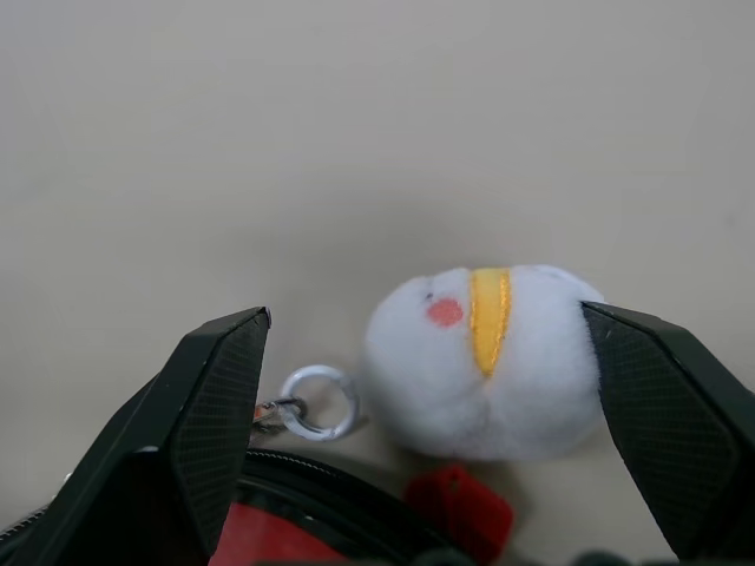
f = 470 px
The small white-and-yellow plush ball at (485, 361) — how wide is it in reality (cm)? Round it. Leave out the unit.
5
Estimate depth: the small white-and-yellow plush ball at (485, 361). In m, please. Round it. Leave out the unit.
0.09
